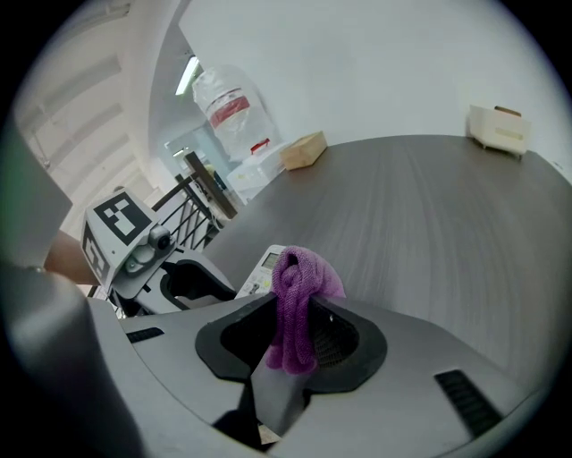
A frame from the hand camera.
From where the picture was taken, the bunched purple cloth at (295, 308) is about 9 centimetres away.
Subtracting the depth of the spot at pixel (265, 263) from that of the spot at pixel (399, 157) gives 9 centimetres.
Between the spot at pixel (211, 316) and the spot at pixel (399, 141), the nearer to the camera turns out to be the spot at pixel (211, 316).
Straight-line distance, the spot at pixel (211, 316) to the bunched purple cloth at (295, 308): 6 centimetres.
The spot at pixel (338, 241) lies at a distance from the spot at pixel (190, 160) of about 206 centimetres.
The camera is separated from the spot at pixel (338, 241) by 19 centimetres.
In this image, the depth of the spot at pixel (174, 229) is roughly 177 centimetres.
